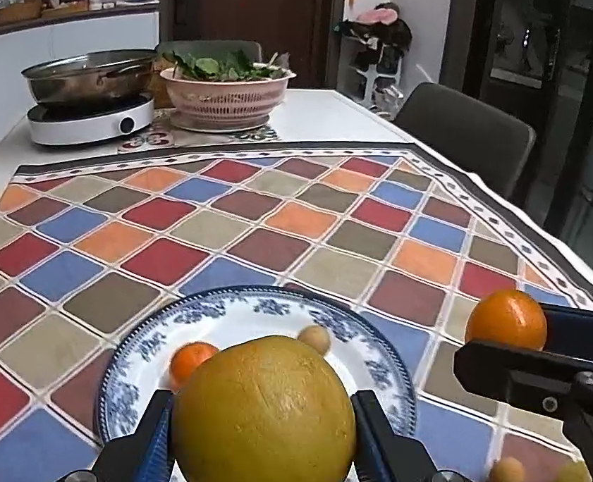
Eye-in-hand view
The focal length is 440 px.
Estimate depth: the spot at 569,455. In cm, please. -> 25.3
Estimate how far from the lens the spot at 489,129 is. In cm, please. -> 77.7
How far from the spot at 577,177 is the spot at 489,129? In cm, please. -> 82.5
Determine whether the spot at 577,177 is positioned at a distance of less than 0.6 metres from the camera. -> No
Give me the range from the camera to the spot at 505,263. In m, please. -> 0.482
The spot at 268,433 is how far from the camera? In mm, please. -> 85
